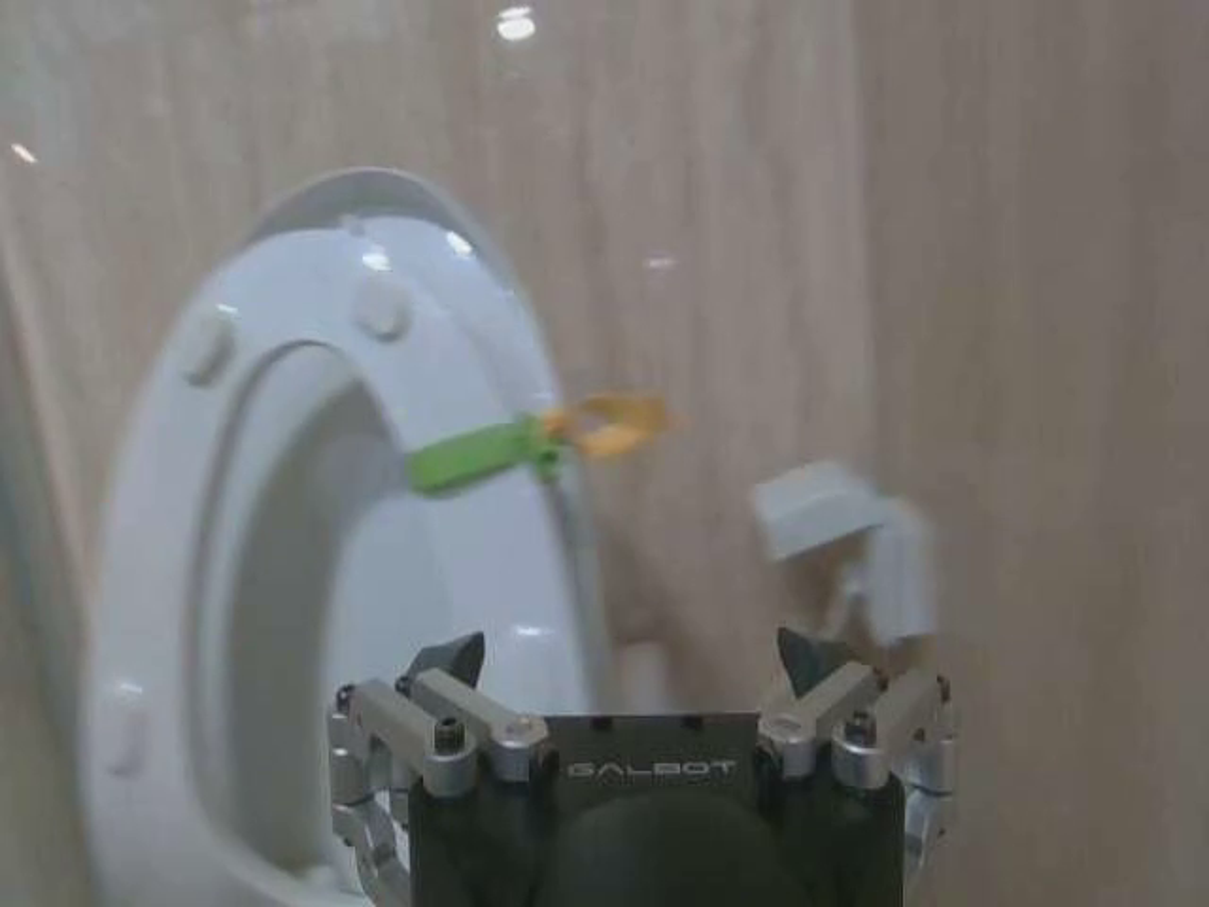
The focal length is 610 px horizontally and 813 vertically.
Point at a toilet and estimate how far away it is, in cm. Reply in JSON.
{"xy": [278, 571], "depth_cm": 48.4}
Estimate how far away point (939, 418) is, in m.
0.55
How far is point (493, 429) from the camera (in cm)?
38.7
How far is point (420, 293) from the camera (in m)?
0.40
